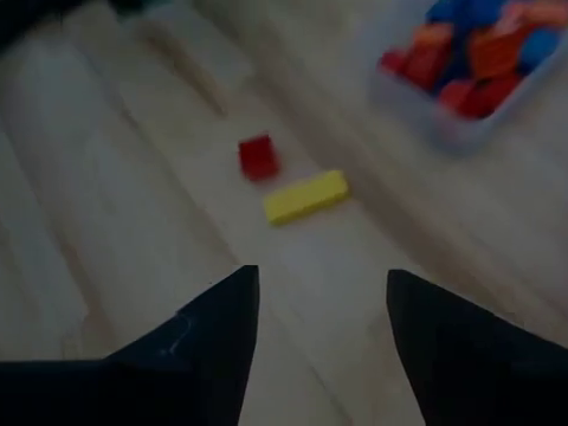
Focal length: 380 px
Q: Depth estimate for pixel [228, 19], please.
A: around 446 millimetres
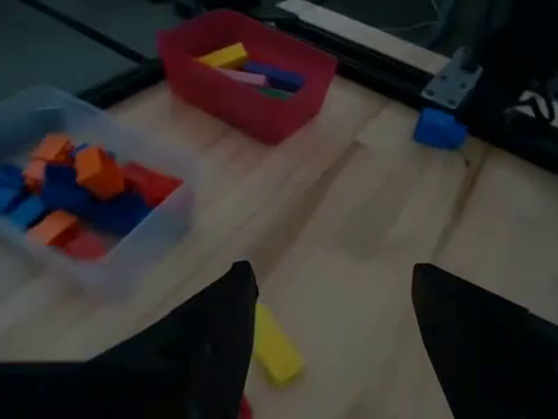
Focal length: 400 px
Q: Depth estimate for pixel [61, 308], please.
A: around 303 millimetres
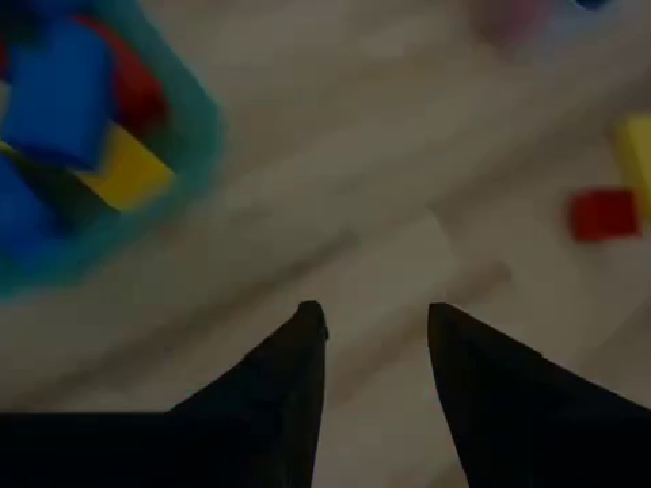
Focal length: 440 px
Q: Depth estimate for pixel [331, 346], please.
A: around 250 millimetres
